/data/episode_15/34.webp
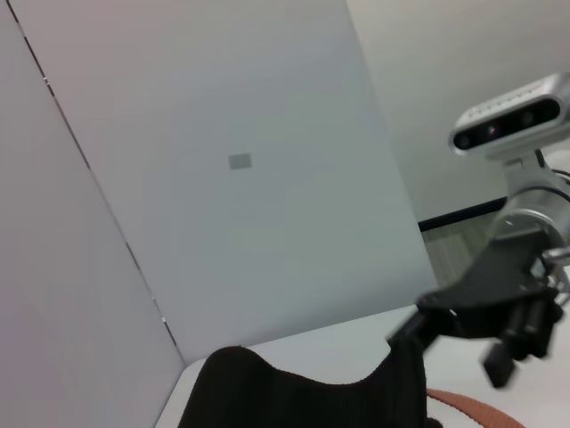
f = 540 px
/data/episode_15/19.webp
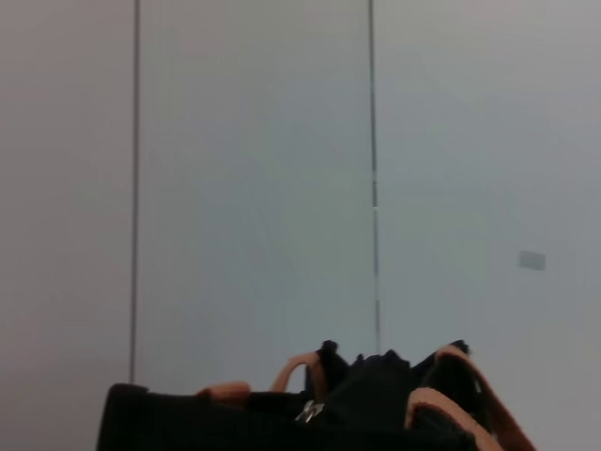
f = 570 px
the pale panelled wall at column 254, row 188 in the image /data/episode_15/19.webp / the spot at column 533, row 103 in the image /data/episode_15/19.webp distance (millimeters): 365
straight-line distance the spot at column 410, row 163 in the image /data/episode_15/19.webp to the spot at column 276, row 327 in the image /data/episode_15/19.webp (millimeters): 307
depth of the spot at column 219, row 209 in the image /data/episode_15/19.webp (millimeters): 552
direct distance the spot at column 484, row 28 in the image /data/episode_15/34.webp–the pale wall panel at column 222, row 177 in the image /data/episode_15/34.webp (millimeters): 1553
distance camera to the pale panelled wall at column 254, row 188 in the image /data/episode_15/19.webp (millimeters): 596
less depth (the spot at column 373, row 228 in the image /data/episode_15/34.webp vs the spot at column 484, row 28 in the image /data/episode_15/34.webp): spot at column 373, row 228 in the image /data/episode_15/34.webp
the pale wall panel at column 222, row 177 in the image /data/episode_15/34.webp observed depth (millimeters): 753
